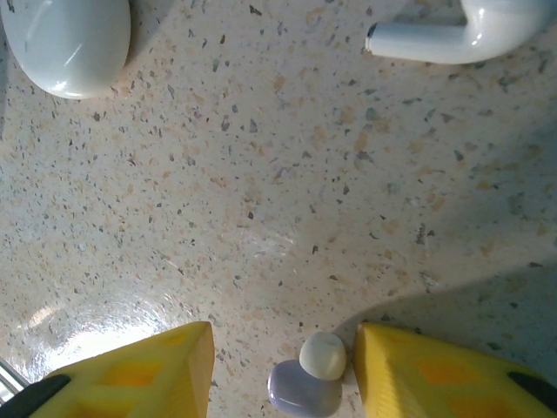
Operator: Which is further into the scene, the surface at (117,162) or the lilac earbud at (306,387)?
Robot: The surface at (117,162)
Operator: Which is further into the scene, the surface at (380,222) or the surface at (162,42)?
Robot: The surface at (162,42)
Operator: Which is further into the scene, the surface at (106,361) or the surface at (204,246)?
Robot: The surface at (204,246)
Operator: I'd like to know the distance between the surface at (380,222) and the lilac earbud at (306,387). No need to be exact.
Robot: 5 cm
